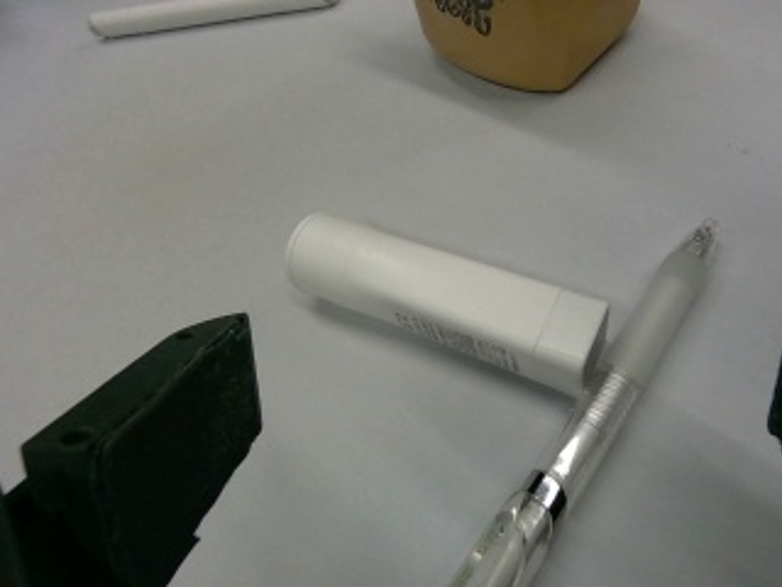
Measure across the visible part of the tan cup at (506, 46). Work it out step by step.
True size ~ 6.8 cm
Edge pixels: (431, 46), (612, 46)
Size in pixels = 612 - 431 = 181 px
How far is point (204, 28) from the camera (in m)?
0.28
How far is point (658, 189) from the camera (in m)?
0.16
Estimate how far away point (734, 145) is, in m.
0.16
